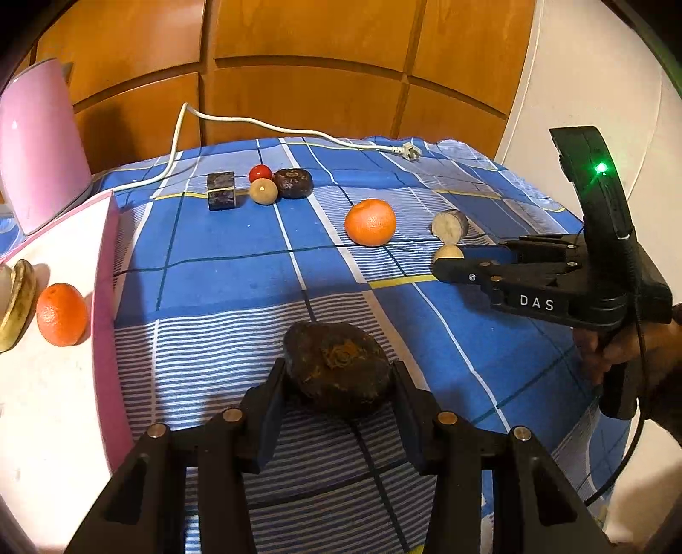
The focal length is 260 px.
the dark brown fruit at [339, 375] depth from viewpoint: 100 millimeters
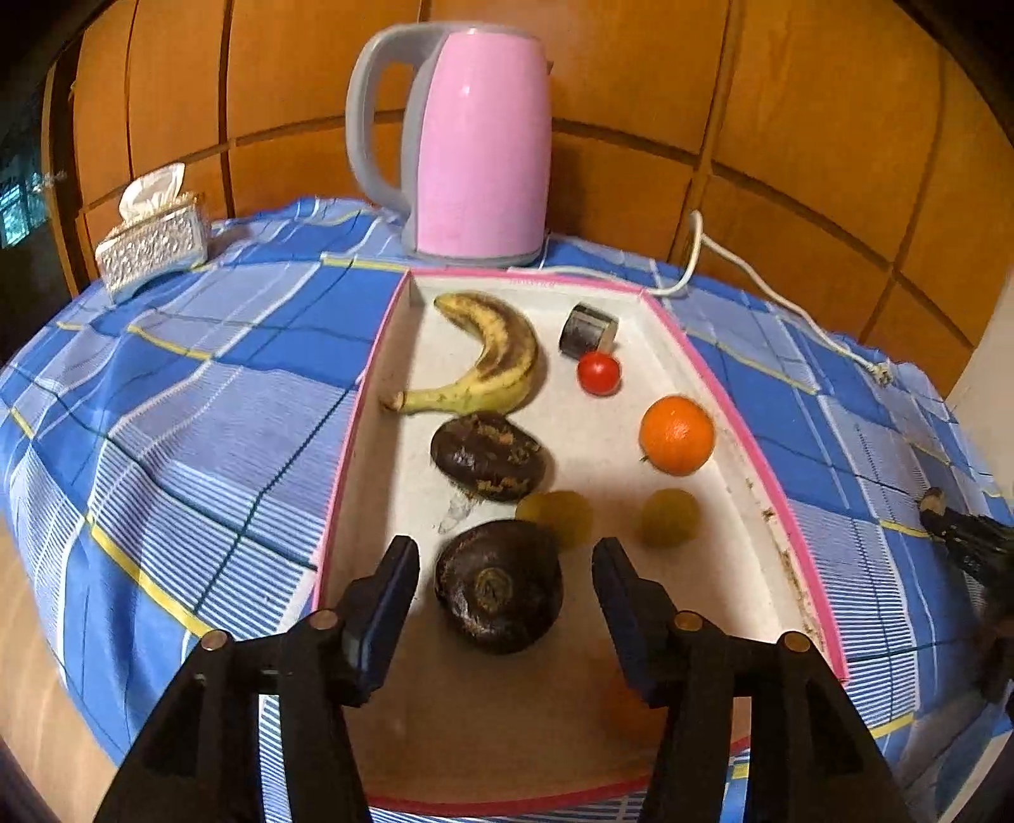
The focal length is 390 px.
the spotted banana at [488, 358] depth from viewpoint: 204 millimeters
